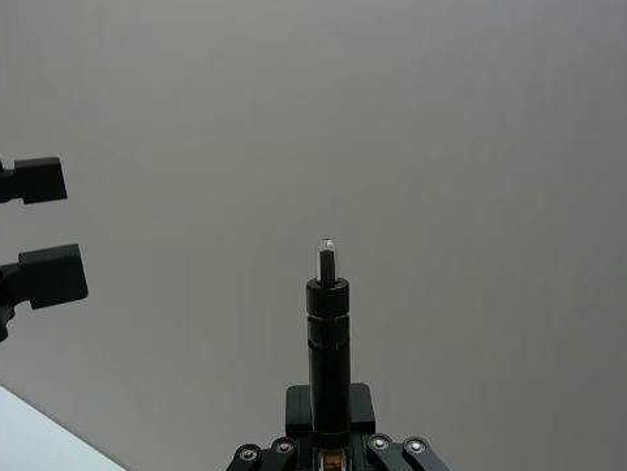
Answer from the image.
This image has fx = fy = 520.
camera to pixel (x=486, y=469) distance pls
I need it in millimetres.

~347 mm

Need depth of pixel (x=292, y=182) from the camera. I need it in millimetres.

~420 mm

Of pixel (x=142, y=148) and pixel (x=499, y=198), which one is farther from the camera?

pixel (x=142, y=148)

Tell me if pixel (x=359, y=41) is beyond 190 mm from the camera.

yes

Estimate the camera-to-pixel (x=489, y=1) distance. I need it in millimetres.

~357 mm

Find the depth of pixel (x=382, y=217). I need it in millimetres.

~386 mm

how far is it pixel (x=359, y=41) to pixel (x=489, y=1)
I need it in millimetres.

~97 mm

